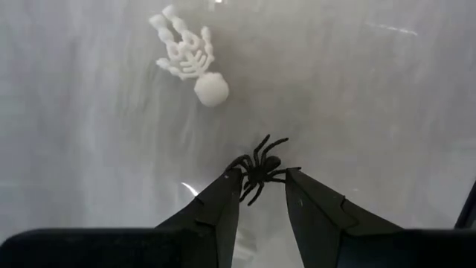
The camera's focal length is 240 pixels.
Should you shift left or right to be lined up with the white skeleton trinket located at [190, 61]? left
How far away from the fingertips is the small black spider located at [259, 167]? about 0.007m
